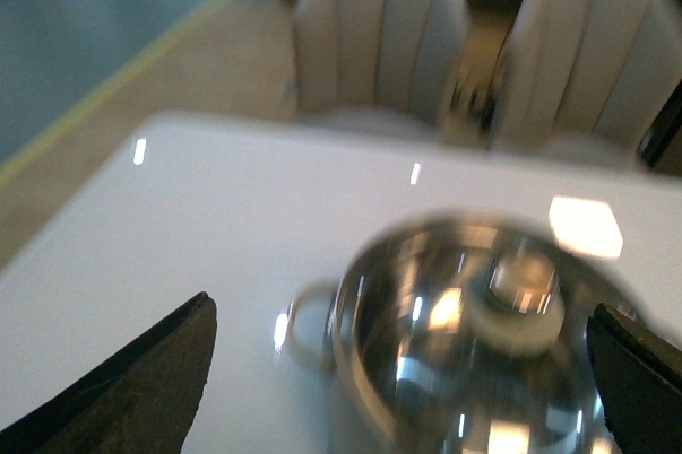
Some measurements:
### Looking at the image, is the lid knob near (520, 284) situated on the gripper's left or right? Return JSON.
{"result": "right"}

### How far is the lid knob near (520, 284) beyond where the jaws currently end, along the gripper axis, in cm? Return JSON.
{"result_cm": 15.3}

